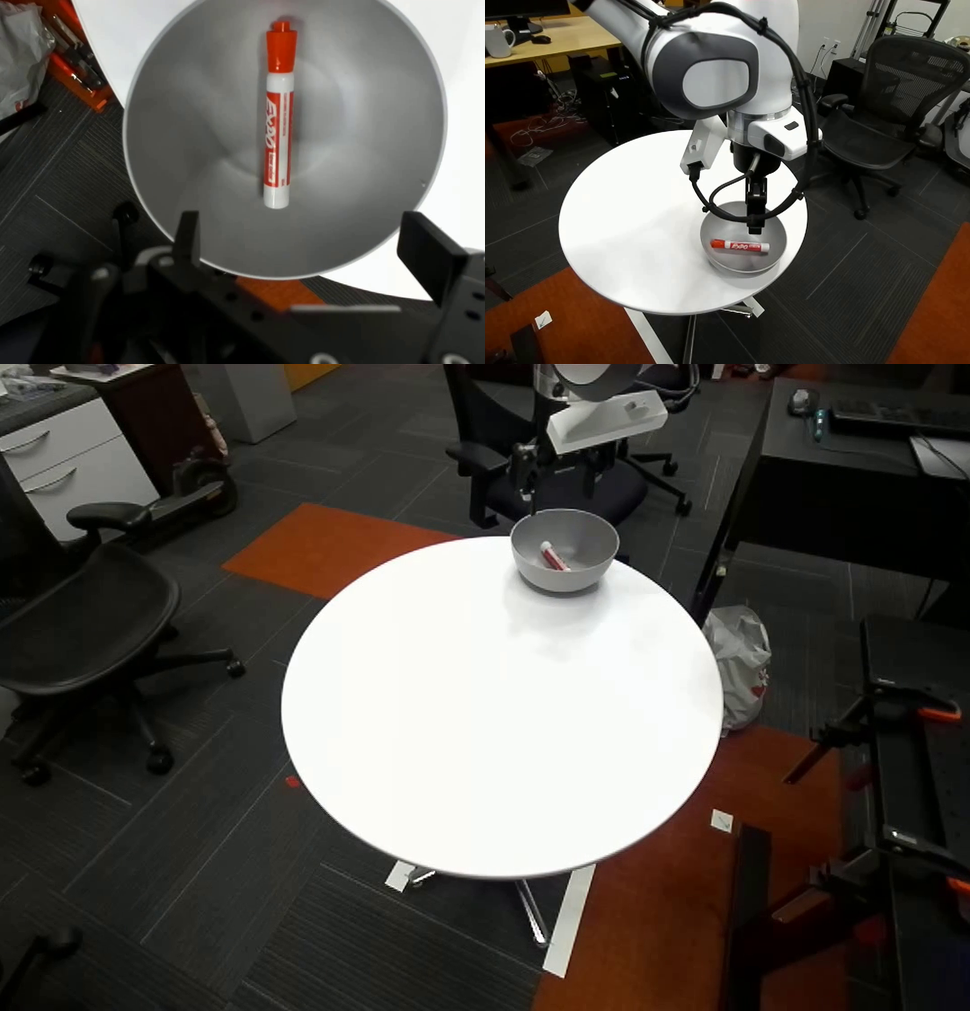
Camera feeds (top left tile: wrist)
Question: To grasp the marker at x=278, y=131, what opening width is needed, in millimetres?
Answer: about 16 mm

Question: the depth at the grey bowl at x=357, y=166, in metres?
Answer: about 0.249 m

